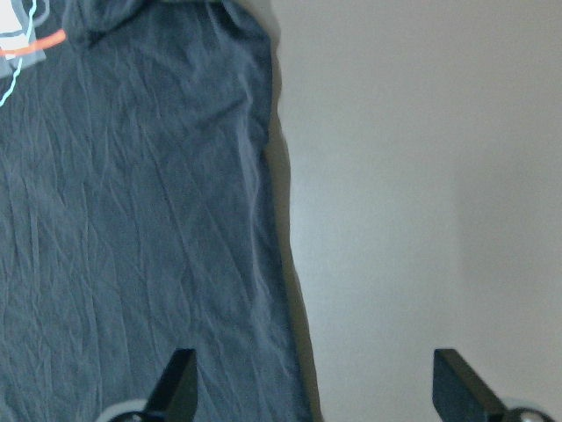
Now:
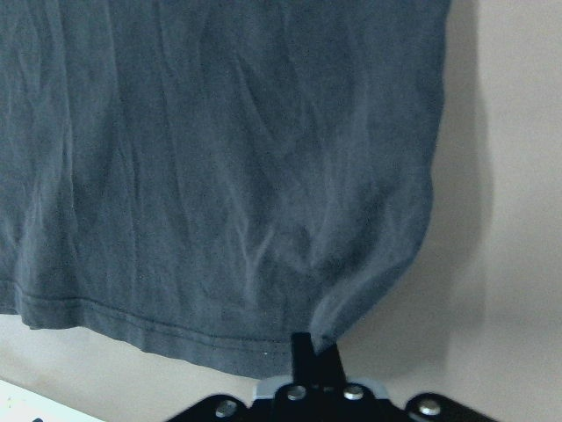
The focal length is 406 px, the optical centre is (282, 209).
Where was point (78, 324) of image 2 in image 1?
out of view
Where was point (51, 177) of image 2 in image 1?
out of view
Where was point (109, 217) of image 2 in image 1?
out of view
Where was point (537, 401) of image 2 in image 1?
out of view
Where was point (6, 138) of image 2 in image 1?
[54, 389]
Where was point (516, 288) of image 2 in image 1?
out of view
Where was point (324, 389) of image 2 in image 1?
on the gripper
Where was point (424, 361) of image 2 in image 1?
out of view
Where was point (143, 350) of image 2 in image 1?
out of view
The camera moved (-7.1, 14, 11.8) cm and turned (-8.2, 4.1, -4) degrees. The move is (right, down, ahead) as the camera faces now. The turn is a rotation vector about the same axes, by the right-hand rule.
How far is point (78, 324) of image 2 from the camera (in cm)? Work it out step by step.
In image 1: out of view, so can't triangulate
Depth ≈ 26.2 cm
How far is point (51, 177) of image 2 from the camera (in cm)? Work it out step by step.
In image 1: out of view, so can't triangulate
Depth ≈ 24.0 cm
